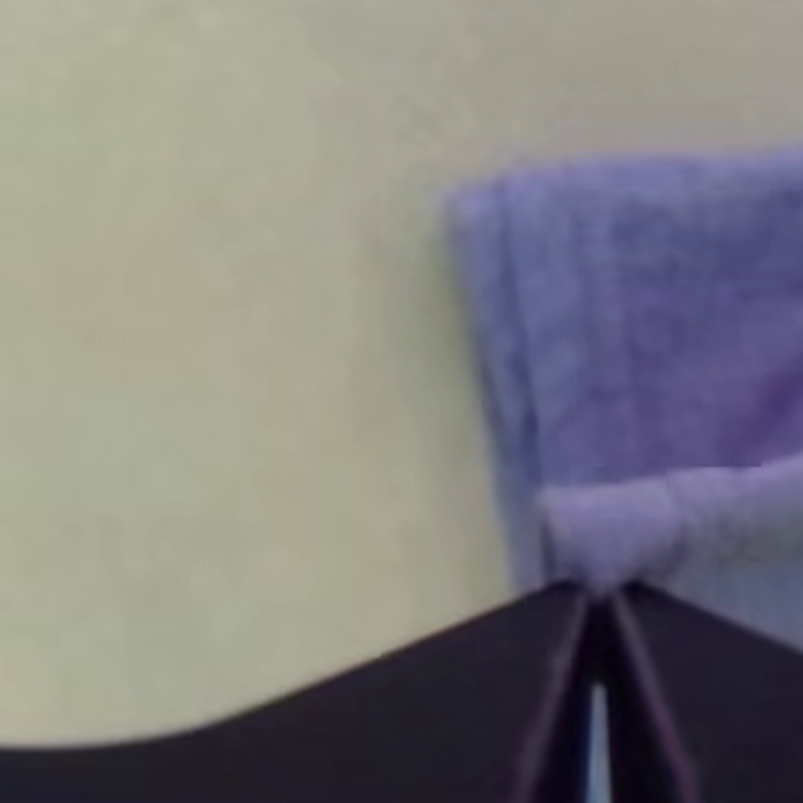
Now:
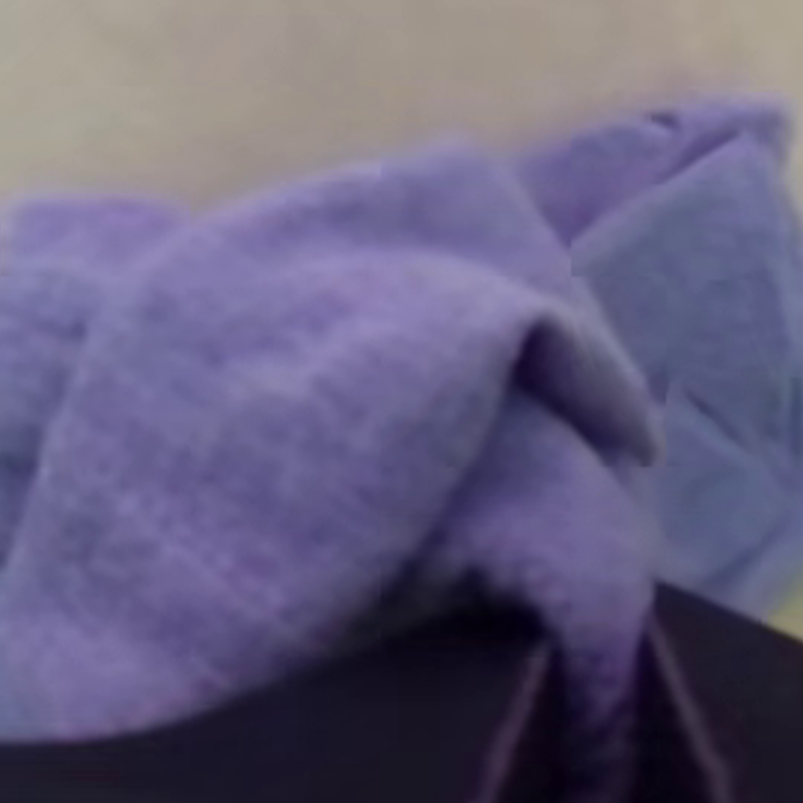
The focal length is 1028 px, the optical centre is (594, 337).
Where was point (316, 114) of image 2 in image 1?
out of view
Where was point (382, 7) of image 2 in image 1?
out of view
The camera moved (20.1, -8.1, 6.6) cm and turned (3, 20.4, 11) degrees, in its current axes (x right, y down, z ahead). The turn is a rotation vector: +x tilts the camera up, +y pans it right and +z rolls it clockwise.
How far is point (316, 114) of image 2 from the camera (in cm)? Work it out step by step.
In image 1: out of view, so can't triangulate
Estimated depth ≈ 27.6 cm
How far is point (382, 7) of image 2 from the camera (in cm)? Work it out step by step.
In image 1: out of view, so can't triangulate
Estimated depth ≈ 29.1 cm
